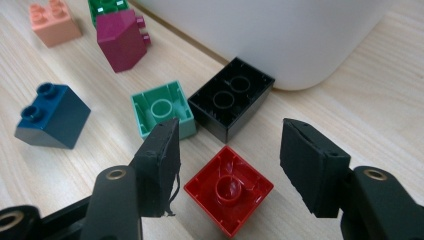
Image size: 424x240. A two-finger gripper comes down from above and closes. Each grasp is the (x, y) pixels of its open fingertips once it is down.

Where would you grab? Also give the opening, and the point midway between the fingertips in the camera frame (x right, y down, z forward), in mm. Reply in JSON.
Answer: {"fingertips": [[11, 160], [92, 90]], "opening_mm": 64, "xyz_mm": [-104, 2, 144]}

